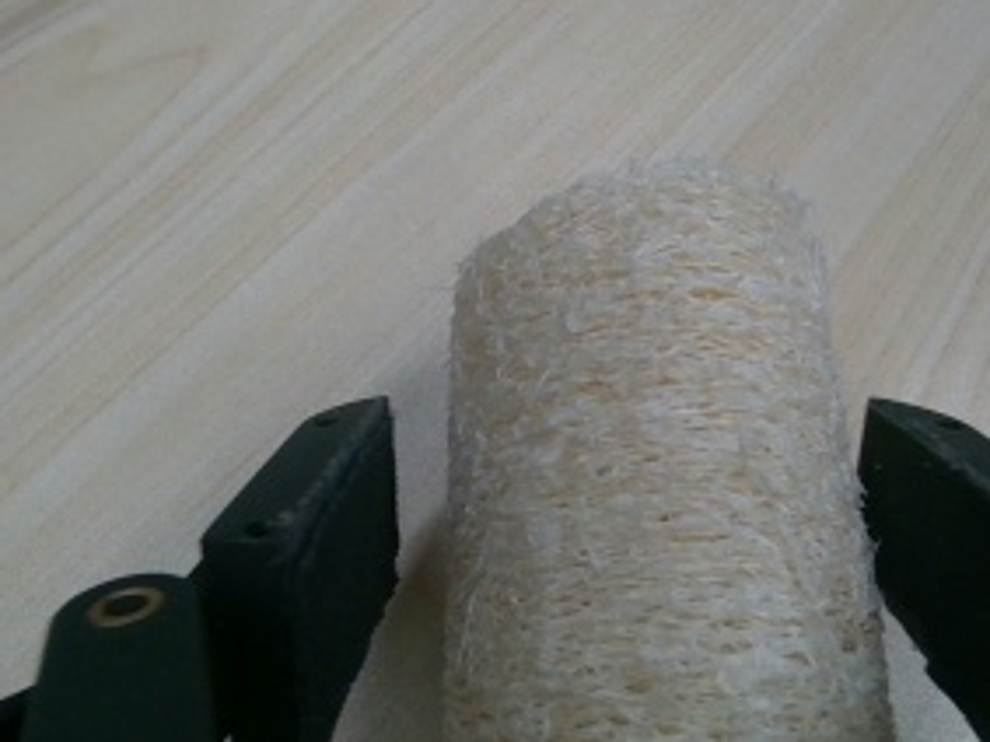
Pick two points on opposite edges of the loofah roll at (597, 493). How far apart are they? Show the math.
Real size ~ 4.2 cm
Edge pixels: (453, 493), (855, 493)
Apparent size = 855 - 453 = 402 px
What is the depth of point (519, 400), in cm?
7.8
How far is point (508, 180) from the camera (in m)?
0.14
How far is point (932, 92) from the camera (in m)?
0.16
